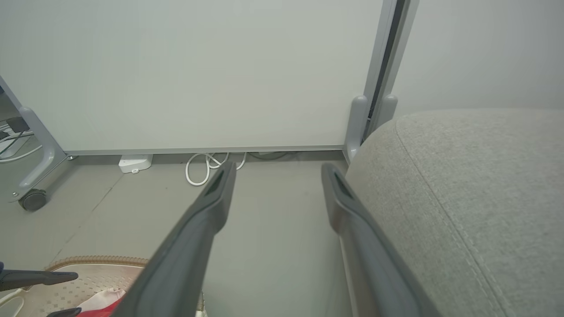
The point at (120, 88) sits 55.7 centimetres from the camera.
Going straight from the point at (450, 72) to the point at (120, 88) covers 85.0 centimetres.
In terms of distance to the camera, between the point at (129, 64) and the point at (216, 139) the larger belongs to the point at (216, 139).
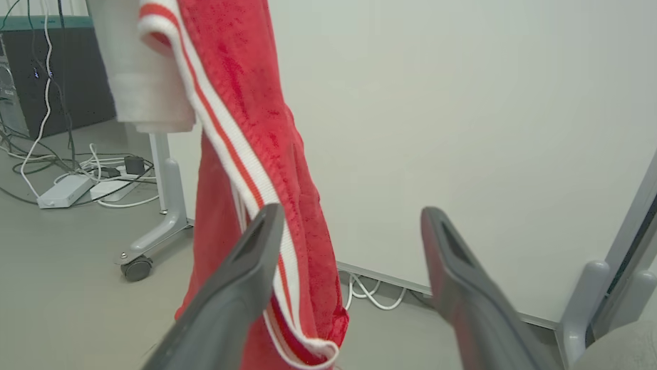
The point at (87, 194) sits 122.5 centimetres from the camera.
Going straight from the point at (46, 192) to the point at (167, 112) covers 134.3 centimetres.
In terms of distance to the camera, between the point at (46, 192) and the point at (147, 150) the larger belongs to the point at (147, 150).
